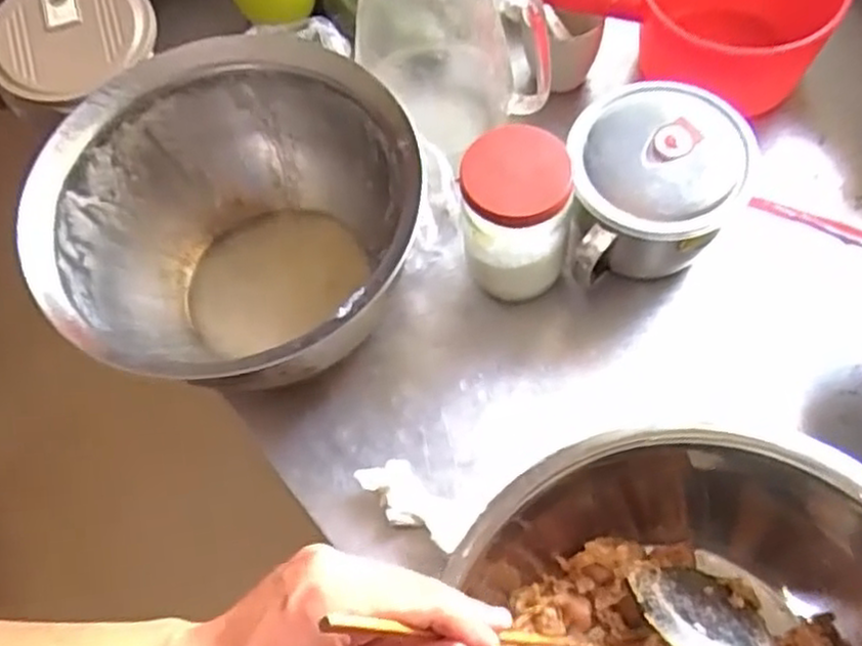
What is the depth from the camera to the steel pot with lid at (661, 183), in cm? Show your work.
Edge pixels: (658, 81), (658, 280)
Real size across the view: about 16.7 cm
Size in pixels = 280 - 81 = 199 px
Focal length: about 750 px
Depth = focal length * real size / size in pixels = 750 * 16.7 / 199 = 62.9 cm
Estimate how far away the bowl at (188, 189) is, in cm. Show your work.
Edge pixels: (17, 209), (420, 209)
Real size across the view: about 32.2 cm
Size in pixels = 420 - 17 = 403 px
Depth = focal length * real size / size in pixels = 750 * 32.2 / 403 = 59.9 cm
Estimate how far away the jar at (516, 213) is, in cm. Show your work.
Edge pixels: (509, 123), (526, 301)
Real size across the view: about 14.4 cm
Size in pixels = sqrt((526 - 509)^2 + (301 - 123)^2) = 179 px
Depth = focal length * real size / size in pixels = 750 * 14.4 / 179 = 60.3 cm
